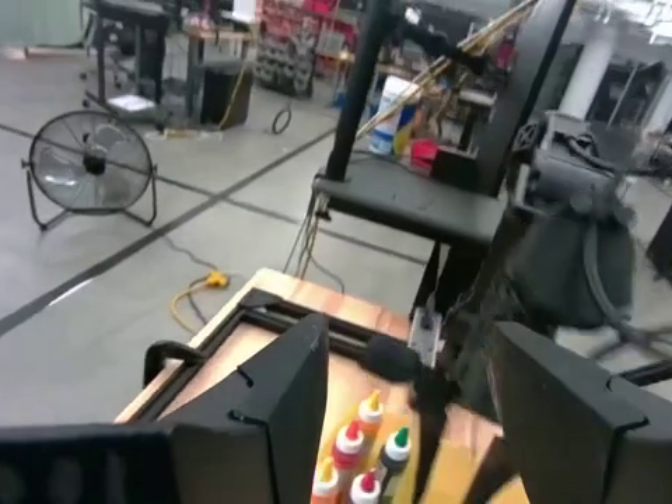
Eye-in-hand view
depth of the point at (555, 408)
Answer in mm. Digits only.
73
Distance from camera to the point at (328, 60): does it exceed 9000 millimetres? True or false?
false
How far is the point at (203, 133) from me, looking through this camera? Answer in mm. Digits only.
4412
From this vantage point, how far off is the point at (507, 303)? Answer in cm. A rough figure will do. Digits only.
29
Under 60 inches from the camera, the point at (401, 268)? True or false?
false
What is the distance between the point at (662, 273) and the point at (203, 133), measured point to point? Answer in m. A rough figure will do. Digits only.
4.24
